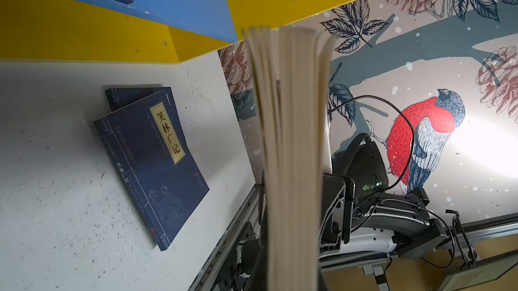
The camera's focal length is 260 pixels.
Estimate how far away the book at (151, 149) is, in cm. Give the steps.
Physical size ≈ 18.6 cm
Opposite edges: (130, 103), (185, 221)
Apparent size = sqrt((185 - 130)^2 + (221 - 103)^2) = 130 px
Distance from the camera = focal length * physical size / apparent size = 260 * 18.6 / 130 = 37.2 cm
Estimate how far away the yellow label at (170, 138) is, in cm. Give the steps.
Physical size ≈ 9.2 cm
Opposite edges: (155, 105), (180, 159)
Apparent size = sqrt((180 - 155)^2 + (159 - 105)^2) = 60 px
Distance from the camera = focal length * physical size / apparent size = 260 * 9.2 / 60 = 39.9 cm
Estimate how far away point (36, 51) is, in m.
0.26
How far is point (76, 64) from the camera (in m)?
0.32
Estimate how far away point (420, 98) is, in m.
0.76
